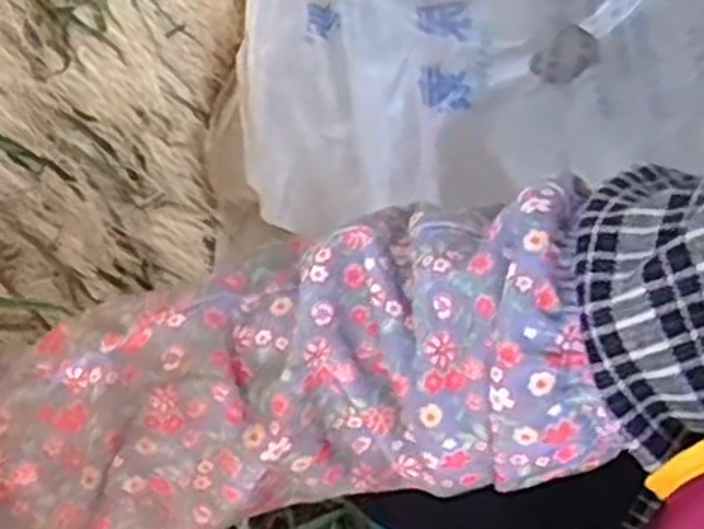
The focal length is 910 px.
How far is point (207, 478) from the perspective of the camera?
1.157 feet

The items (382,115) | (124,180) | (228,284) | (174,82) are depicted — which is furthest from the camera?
(382,115)

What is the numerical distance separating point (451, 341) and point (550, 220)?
0.172 feet

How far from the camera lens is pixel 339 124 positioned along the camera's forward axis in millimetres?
1094

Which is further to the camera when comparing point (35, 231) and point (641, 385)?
point (35, 231)

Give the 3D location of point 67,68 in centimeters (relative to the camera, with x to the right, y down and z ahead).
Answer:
(-25.0, -17.3, 80.0)

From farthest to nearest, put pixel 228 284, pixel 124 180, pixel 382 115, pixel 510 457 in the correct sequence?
pixel 382 115
pixel 124 180
pixel 228 284
pixel 510 457

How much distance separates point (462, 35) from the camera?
1183mm

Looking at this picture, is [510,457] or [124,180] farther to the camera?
[124,180]

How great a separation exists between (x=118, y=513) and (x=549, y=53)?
38.06 inches

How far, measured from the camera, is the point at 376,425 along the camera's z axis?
339 millimetres

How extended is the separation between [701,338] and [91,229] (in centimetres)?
60.3

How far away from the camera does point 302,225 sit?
39.97 inches

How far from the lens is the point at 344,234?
0.339 metres

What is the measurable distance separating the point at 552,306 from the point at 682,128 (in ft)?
2.868

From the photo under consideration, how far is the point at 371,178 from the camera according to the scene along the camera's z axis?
1083 millimetres

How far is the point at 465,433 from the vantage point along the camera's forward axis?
31.7cm

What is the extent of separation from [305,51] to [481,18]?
268 mm

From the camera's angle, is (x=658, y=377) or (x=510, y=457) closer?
(x=658, y=377)

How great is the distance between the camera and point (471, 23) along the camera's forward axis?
1199mm

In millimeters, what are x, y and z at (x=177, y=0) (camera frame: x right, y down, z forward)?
(-192, -291, 992)

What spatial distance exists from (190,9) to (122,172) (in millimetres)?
255

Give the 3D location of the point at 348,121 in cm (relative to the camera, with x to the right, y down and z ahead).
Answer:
(-0.3, -17.5, 110.1)
